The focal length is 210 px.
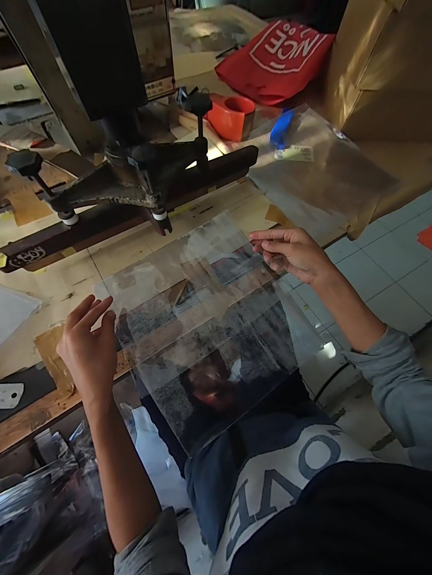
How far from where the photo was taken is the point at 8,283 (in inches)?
14.21

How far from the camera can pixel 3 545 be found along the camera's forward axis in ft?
2.119

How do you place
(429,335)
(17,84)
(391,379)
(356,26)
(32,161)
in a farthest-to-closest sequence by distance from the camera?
(429,335) > (17,84) > (356,26) > (391,379) > (32,161)

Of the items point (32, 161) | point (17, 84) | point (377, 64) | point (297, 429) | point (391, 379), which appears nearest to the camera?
point (32, 161)

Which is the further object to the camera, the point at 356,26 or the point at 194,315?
the point at 356,26

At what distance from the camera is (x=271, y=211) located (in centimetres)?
43.2

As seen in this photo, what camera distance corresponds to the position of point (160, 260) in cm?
38.7

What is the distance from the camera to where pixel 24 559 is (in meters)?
0.745

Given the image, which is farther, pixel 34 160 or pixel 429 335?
pixel 429 335

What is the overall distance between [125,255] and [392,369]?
0.466 metres

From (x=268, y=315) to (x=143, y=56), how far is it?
0.554m

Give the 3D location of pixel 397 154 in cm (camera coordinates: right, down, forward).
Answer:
(48.5, -35.7, 56.6)

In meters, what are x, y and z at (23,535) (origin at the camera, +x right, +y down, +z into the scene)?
(-0.648, 0.837, 0.714)

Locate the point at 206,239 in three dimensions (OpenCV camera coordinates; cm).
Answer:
(-1.9, -9.3, 40.5)

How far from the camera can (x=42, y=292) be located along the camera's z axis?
14.15 inches

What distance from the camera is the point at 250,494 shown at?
0.871ft

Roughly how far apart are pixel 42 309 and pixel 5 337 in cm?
5.8

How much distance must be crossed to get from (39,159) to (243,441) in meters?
0.528

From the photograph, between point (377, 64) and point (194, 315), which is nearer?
point (194, 315)

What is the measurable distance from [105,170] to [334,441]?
478 millimetres

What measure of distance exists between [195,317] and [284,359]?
162mm

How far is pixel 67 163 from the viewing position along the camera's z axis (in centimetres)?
34.2

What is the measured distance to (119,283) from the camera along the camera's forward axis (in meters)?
0.366
